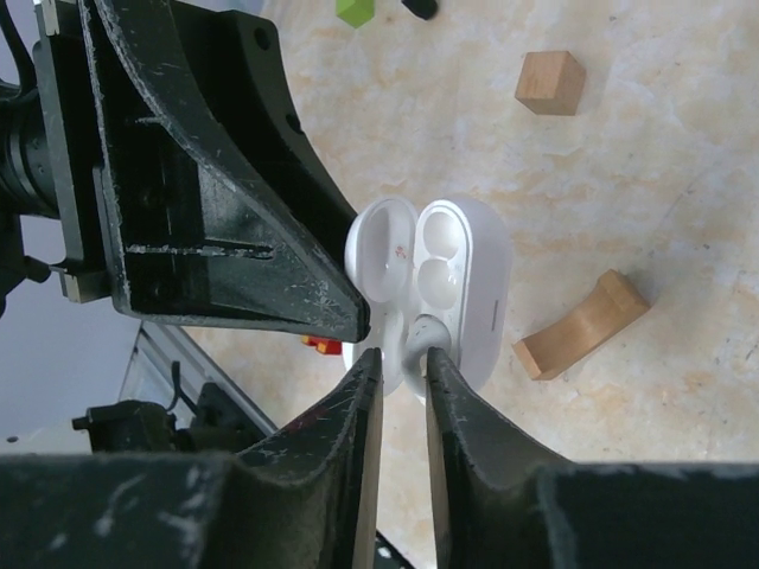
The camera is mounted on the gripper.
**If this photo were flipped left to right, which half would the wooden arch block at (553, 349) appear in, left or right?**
left

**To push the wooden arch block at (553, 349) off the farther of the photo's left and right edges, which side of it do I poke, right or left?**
right

